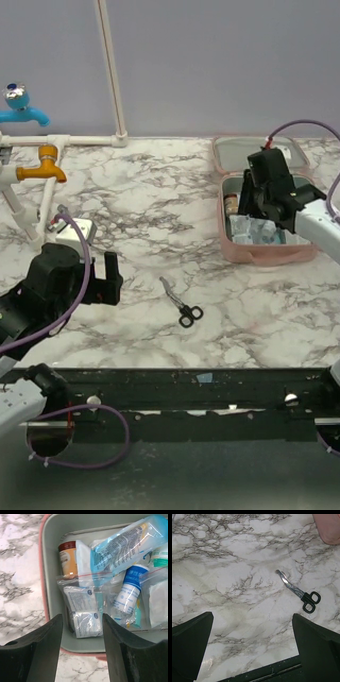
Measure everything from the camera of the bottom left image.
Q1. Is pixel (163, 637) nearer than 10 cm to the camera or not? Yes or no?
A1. No

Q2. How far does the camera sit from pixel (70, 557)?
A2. 23.4 cm

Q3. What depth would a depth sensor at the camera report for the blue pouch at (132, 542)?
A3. 21.6 cm

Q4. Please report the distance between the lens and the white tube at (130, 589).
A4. 21.6 cm

